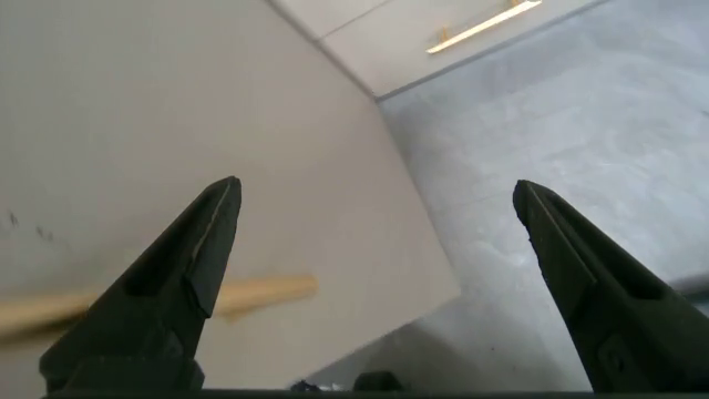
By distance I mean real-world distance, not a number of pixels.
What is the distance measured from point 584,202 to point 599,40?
0.29 meters

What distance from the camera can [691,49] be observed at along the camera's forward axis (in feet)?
1.92

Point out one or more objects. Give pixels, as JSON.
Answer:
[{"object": "blurred gold handle", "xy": [260, 294]}]

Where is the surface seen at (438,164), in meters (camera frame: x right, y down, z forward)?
(0.177, -0.075, 0.742)

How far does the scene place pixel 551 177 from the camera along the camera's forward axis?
2.110 feet

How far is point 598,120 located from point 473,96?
0.729ft

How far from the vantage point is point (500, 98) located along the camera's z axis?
703mm

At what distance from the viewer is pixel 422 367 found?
0.69 meters

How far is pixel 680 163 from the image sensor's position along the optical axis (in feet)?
1.87

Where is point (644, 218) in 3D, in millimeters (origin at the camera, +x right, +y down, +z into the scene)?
(476, 28, 583)

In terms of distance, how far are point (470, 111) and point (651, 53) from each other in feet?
1.00

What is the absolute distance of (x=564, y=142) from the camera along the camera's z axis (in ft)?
2.11

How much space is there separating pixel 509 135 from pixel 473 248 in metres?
0.23

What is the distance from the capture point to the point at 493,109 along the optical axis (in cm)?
70.5

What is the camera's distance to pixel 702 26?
0.58 m
